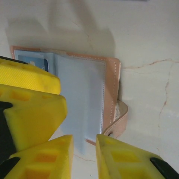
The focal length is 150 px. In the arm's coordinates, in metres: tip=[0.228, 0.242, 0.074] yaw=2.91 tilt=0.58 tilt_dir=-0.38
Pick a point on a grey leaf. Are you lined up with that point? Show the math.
Grey leaf: at (83, 89)
Spot straight below the gripper: (118, 105)
Gap right in the picture ≈ -0.041 m
Gap up in the picture ≈ 0.006 m
Picture right, in the arm's axes = (cos(yaw), sin(yaw)) = (cos(2.91), sin(2.91)) = (-0.973, 0.230)
Picture up, in the arm's axes = (-sin(yaw), cos(yaw)) = (-0.230, -0.973)
Move = gap right × picture right + gap up × picture up = -0.041 × (-0.973, 0.230) + 0.006 × (-0.230, -0.973) = (0.039, -0.015) m
New position = tip + move = (0.228, 0.242) + (0.039, -0.015) = (0.267, 0.227) m
Distance to move = √(0.039² + (-0.015)²) = 0.042 m
Lined up (within 0.02 m)? 0.042 ≥ 0.02, so no
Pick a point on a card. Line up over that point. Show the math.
Card: at (37, 61)
Spot straight below the gripper: (118, 105)
Gap right in the picture ≈ -0.099 m
Gap up in the picture ≈ 0.032 m
Picture right, in the arm's axes = (cos(yaw), sin(yaw)) = (cos(2.91), sin(2.91)) = (-0.973, 0.230)
Picture up, in the arm's axes = (-sin(yaw), cos(yaw)) = (-0.230, -0.973)
Move = gap right × picture right + gap up × picture up = -0.099 × (-0.973, 0.230) + 0.032 × (-0.230, -0.973) = (0.089, -0.054) m
New position = tip + move = (0.228, 0.242) + (0.089, -0.054) = (0.317, 0.188) m
Distance to move = √(0.089² + (-0.054)²) = 0.104 m
Lined up to begin with (within 0.02 m)? 0.104 ≥ 0.02, so no
